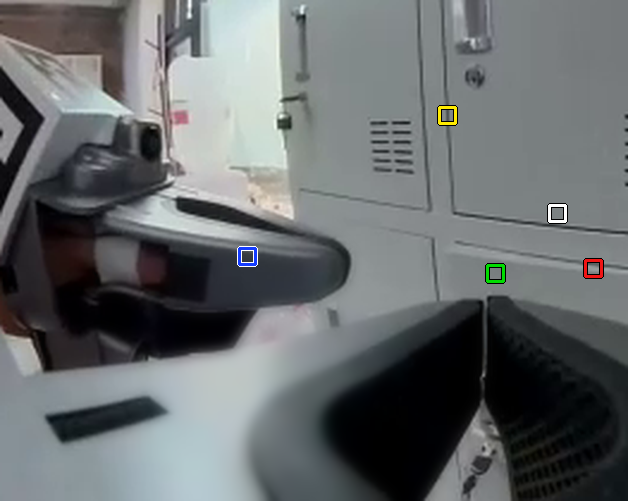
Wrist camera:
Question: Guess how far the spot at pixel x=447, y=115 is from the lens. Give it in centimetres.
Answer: Depth: 32.2 cm.

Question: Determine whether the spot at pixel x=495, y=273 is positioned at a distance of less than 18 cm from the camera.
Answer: No

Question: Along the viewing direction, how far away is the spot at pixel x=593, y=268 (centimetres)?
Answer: It's about 25.3 cm away.

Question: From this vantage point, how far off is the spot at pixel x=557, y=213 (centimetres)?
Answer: It's about 26.3 cm away.

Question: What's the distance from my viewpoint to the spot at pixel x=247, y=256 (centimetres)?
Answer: It's about 16.5 cm away.

